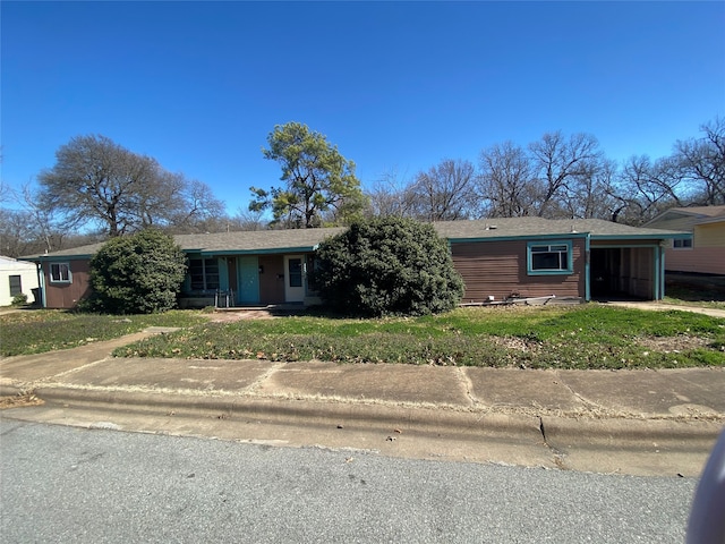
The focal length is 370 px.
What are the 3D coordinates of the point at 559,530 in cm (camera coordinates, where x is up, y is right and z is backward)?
(-158, 120, -227)

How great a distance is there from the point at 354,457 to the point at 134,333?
8.20m

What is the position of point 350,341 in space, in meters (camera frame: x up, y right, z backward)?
(-1.32, -0.22, -7.05)

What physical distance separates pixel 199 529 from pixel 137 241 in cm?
1411

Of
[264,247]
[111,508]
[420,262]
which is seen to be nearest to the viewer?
[111,508]

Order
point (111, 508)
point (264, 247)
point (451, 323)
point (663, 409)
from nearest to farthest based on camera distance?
point (111, 508) < point (663, 409) < point (451, 323) < point (264, 247)

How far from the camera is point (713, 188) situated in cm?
3434

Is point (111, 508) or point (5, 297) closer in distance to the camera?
point (111, 508)

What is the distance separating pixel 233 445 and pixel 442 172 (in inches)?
1345

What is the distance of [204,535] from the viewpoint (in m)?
2.35

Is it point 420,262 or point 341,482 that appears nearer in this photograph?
point 341,482

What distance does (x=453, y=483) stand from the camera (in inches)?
111

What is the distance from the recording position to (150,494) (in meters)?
2.79

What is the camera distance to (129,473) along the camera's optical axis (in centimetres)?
310

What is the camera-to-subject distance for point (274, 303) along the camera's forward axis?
49.8 feet

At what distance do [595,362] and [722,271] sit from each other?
17643 millimetres

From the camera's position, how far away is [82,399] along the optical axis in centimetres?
487

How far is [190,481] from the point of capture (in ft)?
9.71

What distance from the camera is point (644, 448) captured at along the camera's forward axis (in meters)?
3.22

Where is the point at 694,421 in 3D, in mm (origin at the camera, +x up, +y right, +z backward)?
(-1380, 3079, -3453)

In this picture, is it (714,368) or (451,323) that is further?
(451,323)

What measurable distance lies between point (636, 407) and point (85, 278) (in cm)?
2054

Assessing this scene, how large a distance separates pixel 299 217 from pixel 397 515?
103 ft
